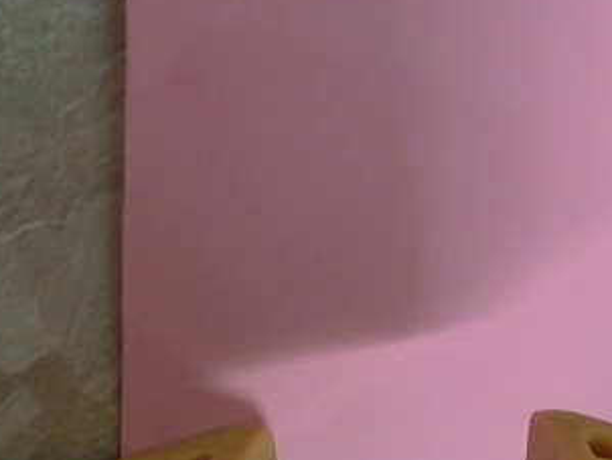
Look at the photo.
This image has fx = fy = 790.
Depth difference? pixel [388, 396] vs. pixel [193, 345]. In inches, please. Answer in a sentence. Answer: Pixel [388, 396] is more remote from the camera than pixel [193, 345] by 0.8 inches.
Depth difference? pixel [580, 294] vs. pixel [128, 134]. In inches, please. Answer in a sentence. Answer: Pixel [580, 294] is more remote from the camera than pixel [128, 134] by 1.9 inches.
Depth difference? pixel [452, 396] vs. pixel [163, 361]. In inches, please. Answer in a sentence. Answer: Pixel [452, 396] is more remote from the camera than pixel [163, 361] by 1.1 inches.
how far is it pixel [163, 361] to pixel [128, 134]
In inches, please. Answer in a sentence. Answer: The distance of pixel [163, 361] from pixel [128, 134] is about 1.0 inches.
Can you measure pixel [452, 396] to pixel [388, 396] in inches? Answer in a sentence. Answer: The 3D distance between pixel [452, 396] and pixel [388, 396] comes to 0.5 inches.
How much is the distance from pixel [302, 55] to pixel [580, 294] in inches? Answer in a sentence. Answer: Going straight from pixel [302, 55] to pixel [580, 294] covers 2.6 inches.
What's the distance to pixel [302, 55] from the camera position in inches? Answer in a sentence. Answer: Pixel [302, 55] is at a depth of 3.0 inches.
